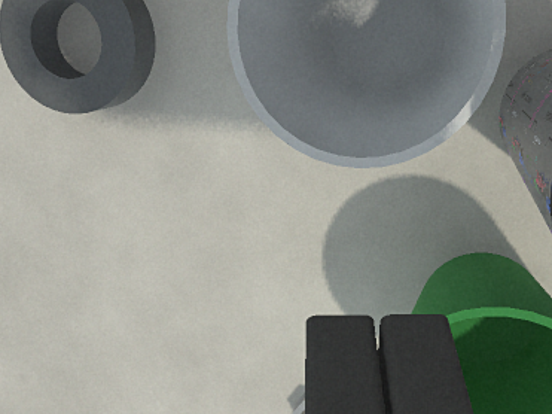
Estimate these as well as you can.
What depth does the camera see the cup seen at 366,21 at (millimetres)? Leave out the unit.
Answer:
245
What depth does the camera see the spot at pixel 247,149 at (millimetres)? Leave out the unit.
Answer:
276
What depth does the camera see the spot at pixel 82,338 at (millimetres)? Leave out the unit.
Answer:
326
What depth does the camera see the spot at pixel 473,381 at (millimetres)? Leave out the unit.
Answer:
259
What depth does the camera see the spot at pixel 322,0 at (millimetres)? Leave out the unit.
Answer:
228
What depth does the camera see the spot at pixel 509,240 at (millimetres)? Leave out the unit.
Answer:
257
